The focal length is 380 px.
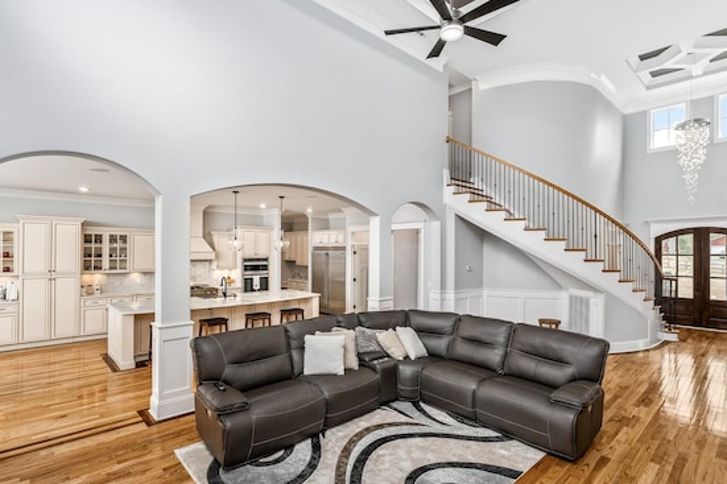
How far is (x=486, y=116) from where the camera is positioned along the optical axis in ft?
25.3

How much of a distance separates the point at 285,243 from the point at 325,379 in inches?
193

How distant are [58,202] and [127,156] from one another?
216 inches

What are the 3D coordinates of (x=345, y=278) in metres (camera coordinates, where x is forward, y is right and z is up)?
(9.86, -0.46, -0.96)

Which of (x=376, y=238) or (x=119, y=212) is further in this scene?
(x=119, y=212)

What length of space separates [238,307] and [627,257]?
7.08 meters

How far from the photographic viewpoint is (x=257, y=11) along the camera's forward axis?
4568mm

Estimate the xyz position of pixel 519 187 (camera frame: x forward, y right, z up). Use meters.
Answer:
(7.12, 2.93, 1.01)

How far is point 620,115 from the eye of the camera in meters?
8.89

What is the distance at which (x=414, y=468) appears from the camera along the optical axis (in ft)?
9.60

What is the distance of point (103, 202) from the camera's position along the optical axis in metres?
8.20

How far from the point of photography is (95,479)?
9.47ft

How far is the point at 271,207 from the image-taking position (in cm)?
967

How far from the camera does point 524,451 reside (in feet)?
10.4

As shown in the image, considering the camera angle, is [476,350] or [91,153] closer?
[91,153]

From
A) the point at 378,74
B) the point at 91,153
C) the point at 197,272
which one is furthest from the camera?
the point at 197,272

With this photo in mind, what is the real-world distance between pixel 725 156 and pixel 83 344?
43.5 feet

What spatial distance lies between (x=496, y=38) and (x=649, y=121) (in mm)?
6886

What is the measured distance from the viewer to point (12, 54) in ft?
10.5

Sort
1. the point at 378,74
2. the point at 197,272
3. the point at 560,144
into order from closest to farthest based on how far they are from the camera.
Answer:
the point at 378,74
the point at 560,144
the point at 197,272

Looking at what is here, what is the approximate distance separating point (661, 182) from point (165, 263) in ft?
32.9

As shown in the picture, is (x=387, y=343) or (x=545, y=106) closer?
(x=387, y=343)

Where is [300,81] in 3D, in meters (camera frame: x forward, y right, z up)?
(4.96, -0.80, 2.04)
